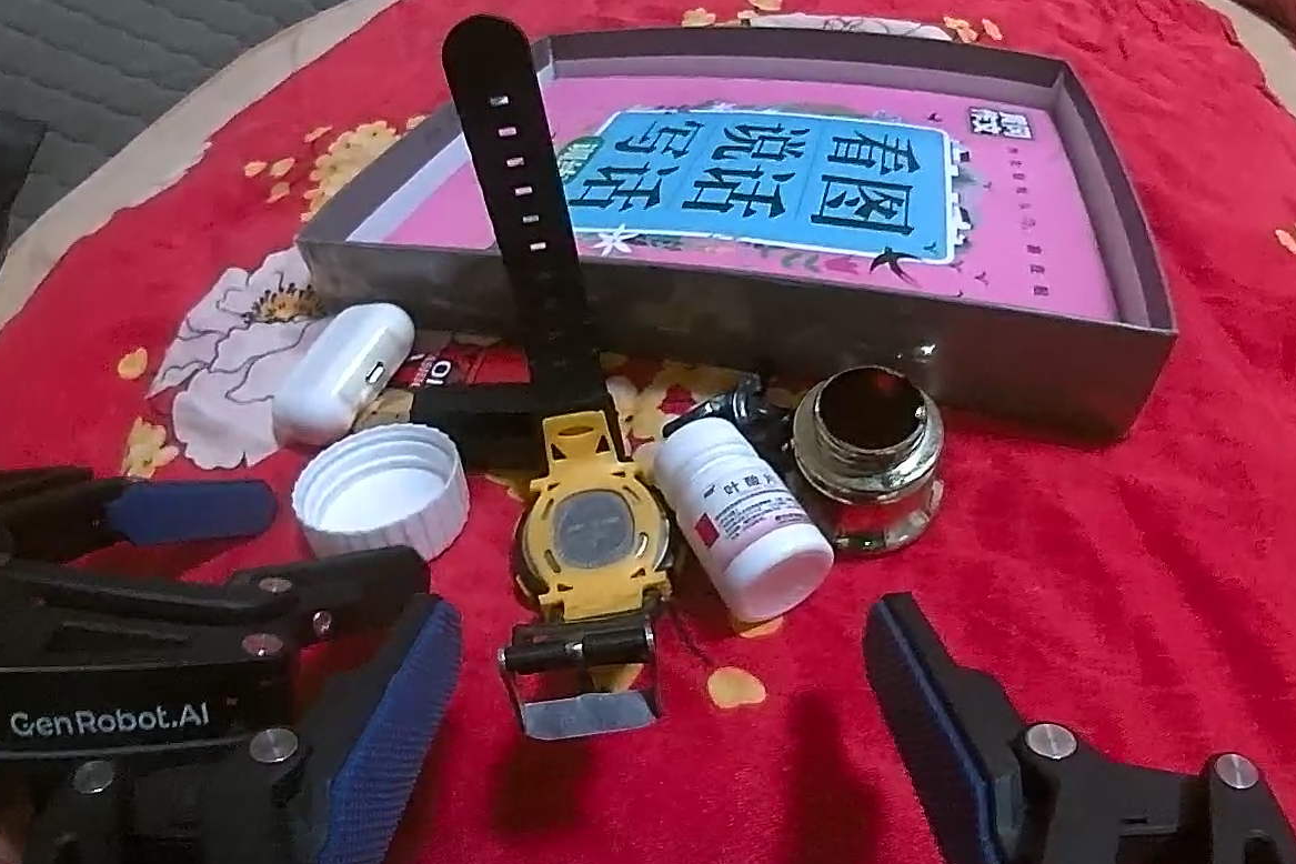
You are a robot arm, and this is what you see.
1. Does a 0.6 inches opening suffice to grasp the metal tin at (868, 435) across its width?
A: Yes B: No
B
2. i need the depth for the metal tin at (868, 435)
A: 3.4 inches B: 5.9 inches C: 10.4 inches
B
